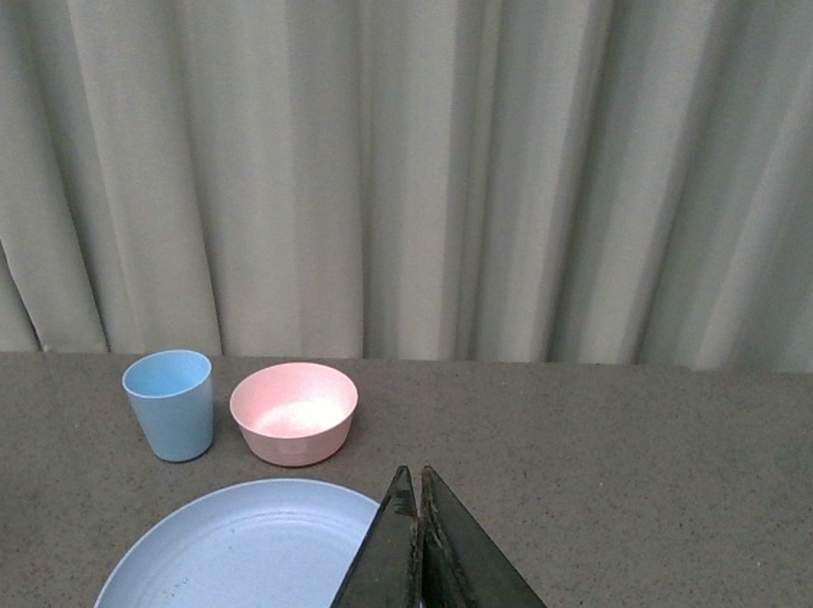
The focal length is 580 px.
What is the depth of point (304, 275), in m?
0.631
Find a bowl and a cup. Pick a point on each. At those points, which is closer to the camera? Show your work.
Bowl: at (292, 408), depth ~ 58.5 cm
Cup: at (166, 423), depth ~ 49.5 cm
Comparison: 49.5 < 58.5
Closer: cup
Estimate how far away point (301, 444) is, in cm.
49.4
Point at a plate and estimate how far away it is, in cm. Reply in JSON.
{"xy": [219, 595], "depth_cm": 39.7}
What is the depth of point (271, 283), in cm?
64.4
